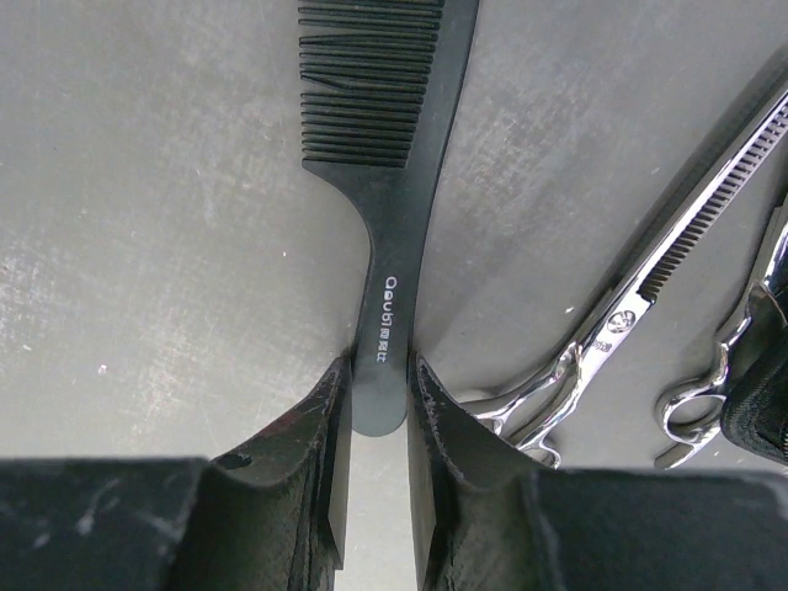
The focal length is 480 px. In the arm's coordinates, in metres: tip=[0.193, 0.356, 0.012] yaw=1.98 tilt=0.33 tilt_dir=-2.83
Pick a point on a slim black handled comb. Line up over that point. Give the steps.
Slim black handled comb: pixel (384, 64)
Where the gripper would land: (381, 365)
Error right in the image ≈ 0.000 m
Error up in the image ≈ 0.084 m
Image right, in the arm's axes = (cos(yaw), sin(yaw)) = (cos(1.98), sin(1.98)) = (-0.398, 0.917)
Image up, in the arm's axes = (-sin(yaw), cos(yaw)) = (-0.917, -0.398)
Move = error right × image right + error up × image up = 0.000 × (-0.398, 0.917) + 0.084 × (-0.917, -0.398) = (-0.077, -0.033) m
Target = tip + move = (0.193, 0.356) + (-0.077, -0.033) = (0.116, 0.323) m
Distance to move = √((-0.077)² + (-0.033)²) = 0.084 m
Lined up to begin with (within 0.02 m)? 0.084 ≥ 0.02, so no
